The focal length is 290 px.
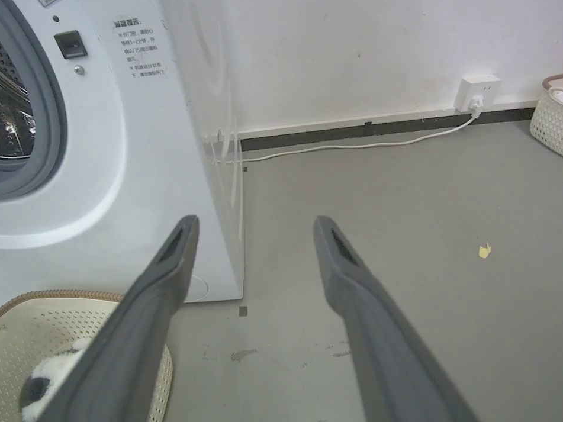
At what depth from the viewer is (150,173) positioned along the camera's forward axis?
0.32 m

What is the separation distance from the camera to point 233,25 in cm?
68.6

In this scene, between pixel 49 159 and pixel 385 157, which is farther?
pixel 385 157

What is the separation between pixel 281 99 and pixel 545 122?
2.363ft

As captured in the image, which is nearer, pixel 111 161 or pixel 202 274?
pixel 111 161

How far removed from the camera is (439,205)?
72.6cm

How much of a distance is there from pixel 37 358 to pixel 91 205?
13.42 inches

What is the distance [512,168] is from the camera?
0.80m

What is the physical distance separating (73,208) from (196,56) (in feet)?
0.86

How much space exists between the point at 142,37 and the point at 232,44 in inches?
22.23

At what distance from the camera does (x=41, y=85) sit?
0.25 metres

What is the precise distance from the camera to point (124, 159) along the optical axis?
11.85 inches

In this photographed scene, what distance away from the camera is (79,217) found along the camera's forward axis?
37.6 cm

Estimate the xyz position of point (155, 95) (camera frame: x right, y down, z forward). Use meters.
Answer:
(-0.118, -0.108, 0.257)

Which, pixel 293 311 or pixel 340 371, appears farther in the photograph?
pixel 293 311

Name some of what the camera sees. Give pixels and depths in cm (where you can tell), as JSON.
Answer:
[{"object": "wall socket", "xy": [478, 92], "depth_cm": 84.6}, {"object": "white cable", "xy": [344, 147]}]

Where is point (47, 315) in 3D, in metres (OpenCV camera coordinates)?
(-0.404, 0.181, 0.450)

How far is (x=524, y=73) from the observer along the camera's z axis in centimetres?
85.0
